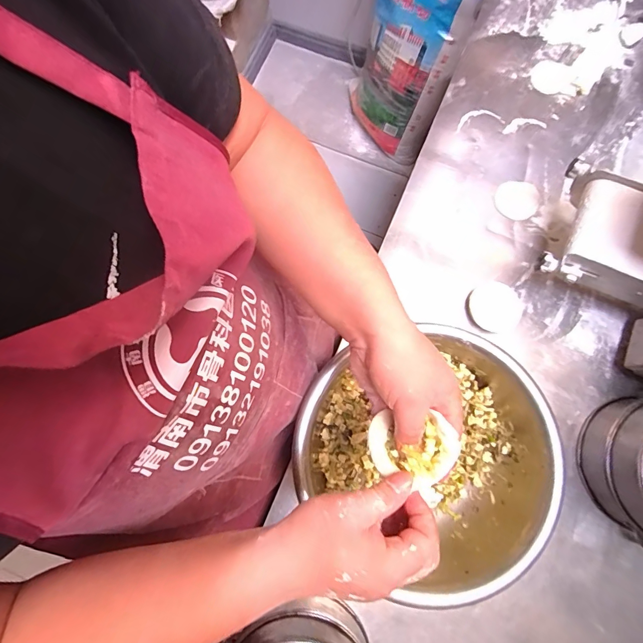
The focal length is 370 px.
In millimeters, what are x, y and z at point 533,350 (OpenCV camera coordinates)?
(334, 46, 591)

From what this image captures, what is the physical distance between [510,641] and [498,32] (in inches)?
39.58

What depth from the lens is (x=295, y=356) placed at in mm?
456

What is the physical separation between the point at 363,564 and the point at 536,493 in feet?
1.112

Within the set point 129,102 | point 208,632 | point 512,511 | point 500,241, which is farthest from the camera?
point 500,241

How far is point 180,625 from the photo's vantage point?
243mm

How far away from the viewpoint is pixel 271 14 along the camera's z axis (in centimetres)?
151.0

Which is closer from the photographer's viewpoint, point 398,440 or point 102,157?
point 102,157

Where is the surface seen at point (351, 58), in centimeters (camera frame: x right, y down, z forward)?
(12.4, -108.9, 155.0)

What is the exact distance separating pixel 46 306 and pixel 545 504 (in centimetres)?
54.2

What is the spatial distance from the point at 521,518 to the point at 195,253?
508 mm

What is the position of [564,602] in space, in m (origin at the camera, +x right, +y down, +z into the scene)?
(0.339, 0.393, 0.523)

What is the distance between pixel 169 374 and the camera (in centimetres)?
23.7

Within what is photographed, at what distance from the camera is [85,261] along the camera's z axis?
19.7 centimetres

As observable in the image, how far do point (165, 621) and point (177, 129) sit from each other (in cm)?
30.8

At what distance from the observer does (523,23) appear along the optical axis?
2.314 feet

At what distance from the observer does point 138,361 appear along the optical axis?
0.755 ft

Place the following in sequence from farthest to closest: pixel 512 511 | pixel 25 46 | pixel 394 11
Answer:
pixel 394 11
pixel 512 511
pixel 25 46

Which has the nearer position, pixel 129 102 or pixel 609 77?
pixel 129 102

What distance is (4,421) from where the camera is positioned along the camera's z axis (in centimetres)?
17.9

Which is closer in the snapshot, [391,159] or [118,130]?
[118,130]

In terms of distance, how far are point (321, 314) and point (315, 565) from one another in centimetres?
18.6

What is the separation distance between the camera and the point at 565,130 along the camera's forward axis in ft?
2.156
